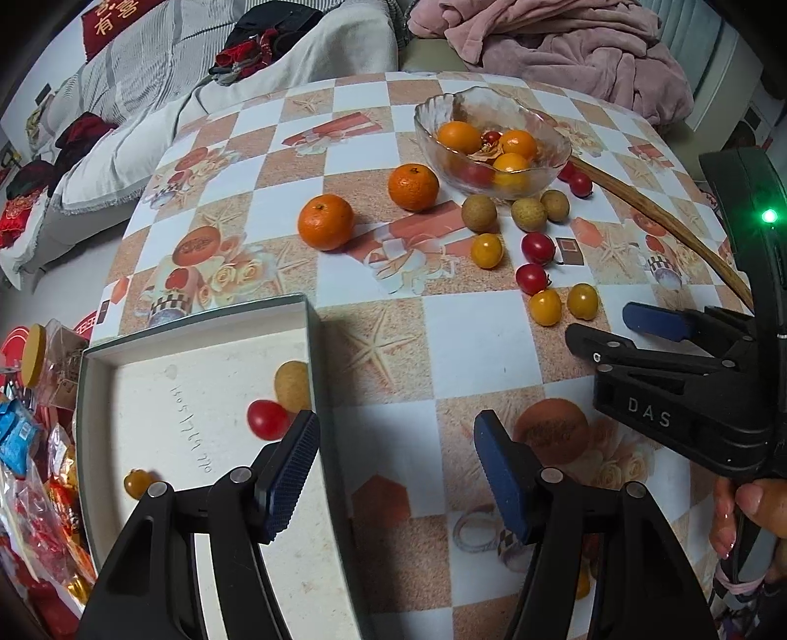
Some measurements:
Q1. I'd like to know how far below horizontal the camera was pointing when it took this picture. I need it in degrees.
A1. roughly 67 degrees

